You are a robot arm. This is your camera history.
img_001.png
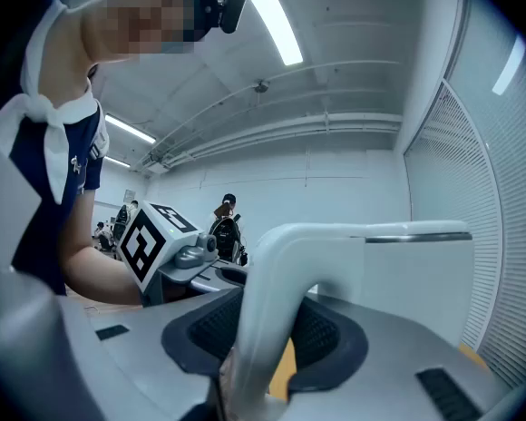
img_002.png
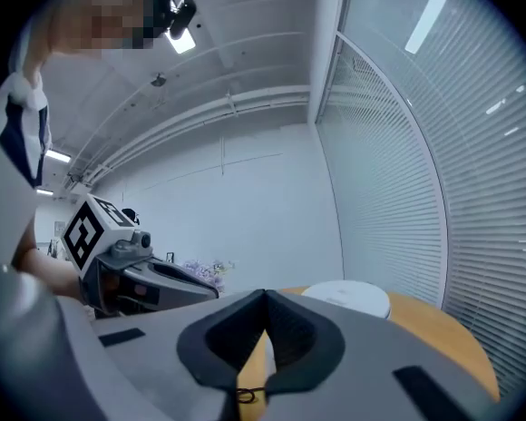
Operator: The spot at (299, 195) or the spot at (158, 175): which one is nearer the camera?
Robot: spot at (299, 195)
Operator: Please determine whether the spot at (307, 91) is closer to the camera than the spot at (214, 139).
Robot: Yep.
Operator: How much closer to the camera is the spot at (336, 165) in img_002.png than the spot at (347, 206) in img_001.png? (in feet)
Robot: 1.2
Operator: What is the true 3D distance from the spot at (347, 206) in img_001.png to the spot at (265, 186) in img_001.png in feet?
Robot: 4.0
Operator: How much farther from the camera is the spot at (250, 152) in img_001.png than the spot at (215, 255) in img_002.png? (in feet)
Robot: 2.5
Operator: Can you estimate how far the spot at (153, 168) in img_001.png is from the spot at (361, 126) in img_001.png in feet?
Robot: 15.3
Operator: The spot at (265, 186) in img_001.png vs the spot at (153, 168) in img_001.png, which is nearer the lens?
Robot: spot at (265, 186) in img_001.png
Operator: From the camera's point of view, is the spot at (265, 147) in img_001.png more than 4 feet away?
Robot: Yep.
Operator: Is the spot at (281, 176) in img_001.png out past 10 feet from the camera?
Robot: Nope.
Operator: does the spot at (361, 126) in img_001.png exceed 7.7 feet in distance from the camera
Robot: Nope.
